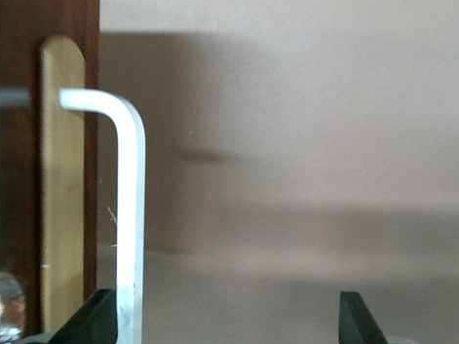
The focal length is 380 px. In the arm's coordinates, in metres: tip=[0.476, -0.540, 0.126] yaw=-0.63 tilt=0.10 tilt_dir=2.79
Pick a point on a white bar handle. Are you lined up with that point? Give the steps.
White bar handle: pixel (104, 103)
Spot straight below the gripper: (257, 217)
Offset right in the picture ≈ -0.043 m
Offset up in the picture ≈ 0.086 m
Picture right, in the arm's axes = (cos(yaw), sin(yaw)) = (cos(-0.63), sin(-0.63)) = (0.808, -0.589)
Picture up, in the arm's axes = (-sin(yaw), cos(yaw)) = (0.589, 0.808)
Move = offset right · picture right + offset up · picture up = -0.043 · (0.808, -0.589) + 0.086 · (0.589, 0.808) = (0.016, 0.095) m
Target = tip + move = (0.476, -0.540) + (0.016, 0.095) = (0.492, -0.445) m
Length of the move = √(0.016² + 0.095²) = 0.096 m
Lined up (within 0.02 m)? 0.096 ≥ 0.02, so no
